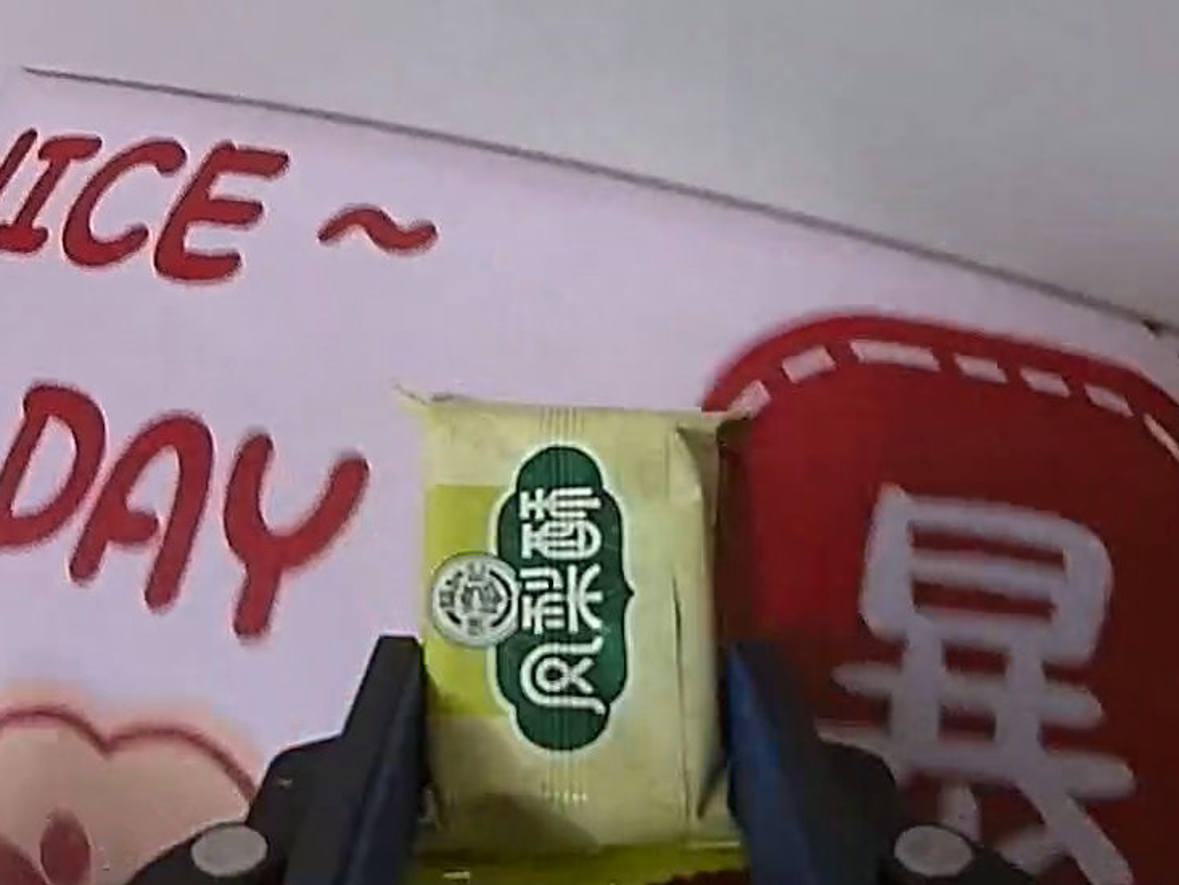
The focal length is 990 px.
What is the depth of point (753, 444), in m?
0.140
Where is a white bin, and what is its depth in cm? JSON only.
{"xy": [734, 8], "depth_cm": 11.4}
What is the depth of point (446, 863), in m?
0.108
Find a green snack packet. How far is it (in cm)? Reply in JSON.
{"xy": [563, 605], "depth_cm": 11.5}
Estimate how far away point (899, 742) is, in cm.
11.9
